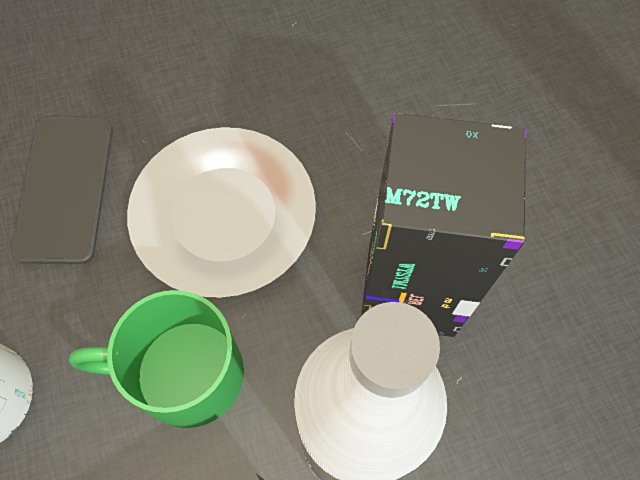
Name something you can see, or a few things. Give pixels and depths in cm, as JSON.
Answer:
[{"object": "bottle", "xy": [372, 398], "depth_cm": 24.5}, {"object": "box", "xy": [446, 216], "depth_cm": 35.6}]

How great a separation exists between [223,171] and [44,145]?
0.162 metres

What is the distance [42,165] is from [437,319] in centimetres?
36.6

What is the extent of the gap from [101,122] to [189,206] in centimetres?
11.9

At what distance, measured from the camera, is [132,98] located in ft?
2.039

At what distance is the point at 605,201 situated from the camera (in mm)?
581

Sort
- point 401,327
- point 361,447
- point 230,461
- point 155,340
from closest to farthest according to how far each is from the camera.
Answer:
point 401,327 < point 361,447 < point 230,461 < point 155,340

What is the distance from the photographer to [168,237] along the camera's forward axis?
1.833 ft

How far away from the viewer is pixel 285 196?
572 mm

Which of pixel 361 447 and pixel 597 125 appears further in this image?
pixel 597 125

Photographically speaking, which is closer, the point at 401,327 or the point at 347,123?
the point at 401,327

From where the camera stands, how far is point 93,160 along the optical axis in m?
0.586

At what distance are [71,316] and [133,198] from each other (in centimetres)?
11.0

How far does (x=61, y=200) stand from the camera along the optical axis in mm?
571

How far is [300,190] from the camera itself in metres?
0.570

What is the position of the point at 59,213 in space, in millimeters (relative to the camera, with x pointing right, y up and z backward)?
(-222, 23, -566)

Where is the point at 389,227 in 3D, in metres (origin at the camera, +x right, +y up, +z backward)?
(0.037, 0.007, -0.356)

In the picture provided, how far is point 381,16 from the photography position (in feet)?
2.166
